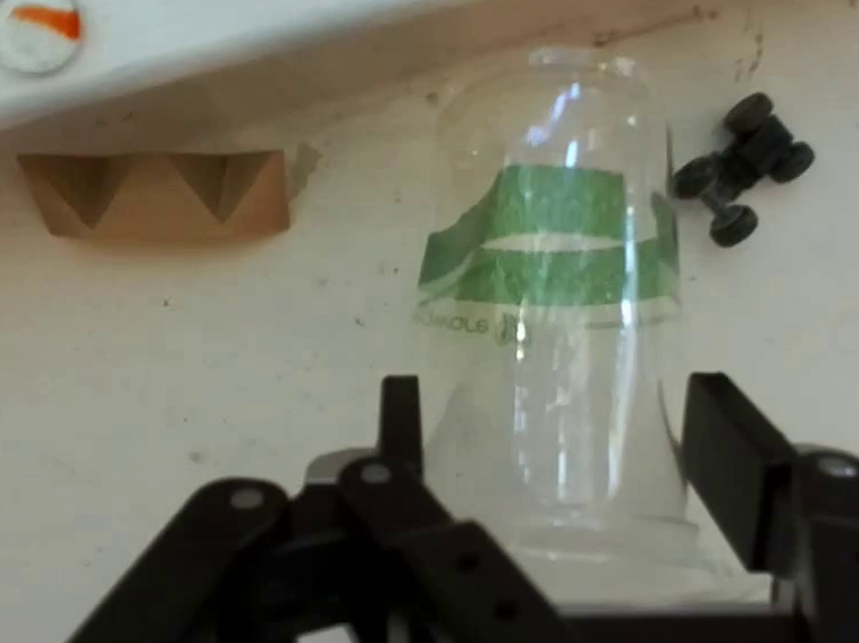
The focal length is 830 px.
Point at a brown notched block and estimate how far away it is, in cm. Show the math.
Pixel: (157, 195)
Endpoints: (34, 199), (288, 196)
Size in the image = sqrt((288 - 34)**2 + (199 - 196)**2) = 254 px
Real size ~ 6.4 cm
Distance = focal length * real size / size in the image = 830 * 6.4 / 254 = 20.9 cm
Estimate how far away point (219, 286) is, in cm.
23.5
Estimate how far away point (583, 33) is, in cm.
23.4
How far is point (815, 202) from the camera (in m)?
0.249
